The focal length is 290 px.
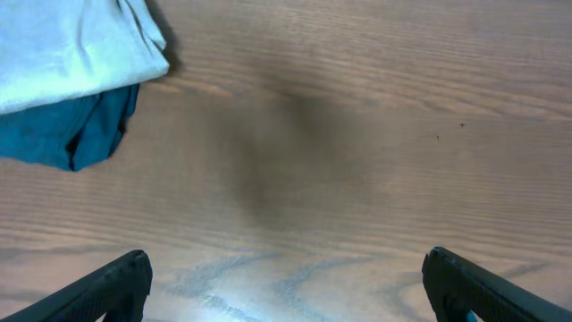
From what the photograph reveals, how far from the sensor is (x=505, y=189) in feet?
1.12

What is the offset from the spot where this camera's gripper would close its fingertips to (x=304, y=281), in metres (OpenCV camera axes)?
(0.017, 0.090, 0.204)

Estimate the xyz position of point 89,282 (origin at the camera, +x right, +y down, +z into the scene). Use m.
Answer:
(-0.048, 0.029, 0.069)

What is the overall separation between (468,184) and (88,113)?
0.44 metres

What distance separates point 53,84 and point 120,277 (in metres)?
0.30

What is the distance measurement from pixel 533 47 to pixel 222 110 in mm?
438

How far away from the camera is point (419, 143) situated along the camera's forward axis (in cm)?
35.1

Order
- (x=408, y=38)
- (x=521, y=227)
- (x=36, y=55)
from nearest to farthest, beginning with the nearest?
(x=36, y=55) < (x=521, y=227) < (x=408, y=38)

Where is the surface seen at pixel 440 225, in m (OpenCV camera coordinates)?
(0.171, 0.072, 0.325)

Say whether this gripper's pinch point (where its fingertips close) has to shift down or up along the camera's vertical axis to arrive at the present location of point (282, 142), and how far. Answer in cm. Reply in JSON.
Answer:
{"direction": "up", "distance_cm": 5.6}

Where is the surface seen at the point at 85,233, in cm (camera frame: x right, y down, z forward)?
(-21.2, 7.4, 30.0)

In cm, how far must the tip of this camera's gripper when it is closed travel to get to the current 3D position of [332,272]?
22.9

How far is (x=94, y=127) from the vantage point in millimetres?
310

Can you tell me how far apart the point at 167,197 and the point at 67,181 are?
0.11m

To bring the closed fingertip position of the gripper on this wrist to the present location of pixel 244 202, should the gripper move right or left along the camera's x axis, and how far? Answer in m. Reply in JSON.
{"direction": "left", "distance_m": 0.047}

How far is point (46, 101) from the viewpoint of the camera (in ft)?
0.96

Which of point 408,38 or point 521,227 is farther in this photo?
point 408,38

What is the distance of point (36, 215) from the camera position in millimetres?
301

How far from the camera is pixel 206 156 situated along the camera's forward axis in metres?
0.33

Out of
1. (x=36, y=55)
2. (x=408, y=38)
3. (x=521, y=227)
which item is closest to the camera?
(x=36, y=55)

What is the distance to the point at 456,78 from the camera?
381mm

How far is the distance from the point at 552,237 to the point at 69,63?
0.56 meters

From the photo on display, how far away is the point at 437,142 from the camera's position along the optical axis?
0.35 m

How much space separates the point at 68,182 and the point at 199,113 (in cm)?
16.0

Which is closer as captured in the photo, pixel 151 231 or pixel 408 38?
pixel 151 231

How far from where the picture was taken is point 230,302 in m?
0.29
